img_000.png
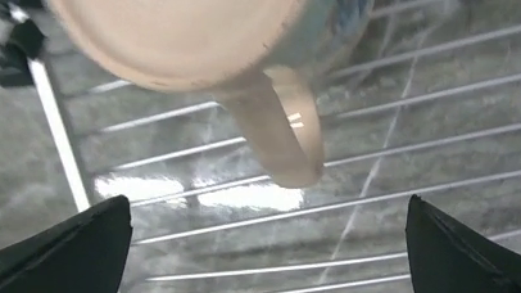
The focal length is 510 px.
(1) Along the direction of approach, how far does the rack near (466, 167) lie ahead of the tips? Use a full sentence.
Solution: In the gripper's forward direction, the gap from the tips to the rack near (466, 167) measures 10.3 cm.
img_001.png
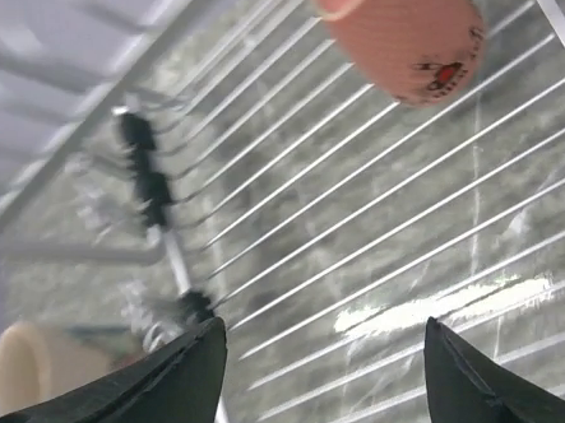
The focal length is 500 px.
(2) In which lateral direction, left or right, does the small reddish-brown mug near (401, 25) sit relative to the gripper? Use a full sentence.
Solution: Compared with the jaws, the small reddish-brown mug near (401, 25) is off to the right.
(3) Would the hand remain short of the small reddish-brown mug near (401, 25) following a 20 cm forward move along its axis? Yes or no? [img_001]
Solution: no
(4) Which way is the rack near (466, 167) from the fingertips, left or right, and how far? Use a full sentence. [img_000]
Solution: The arm's lateral step to align the jaws with the rack near (466, 167) is 11.4 cm right.
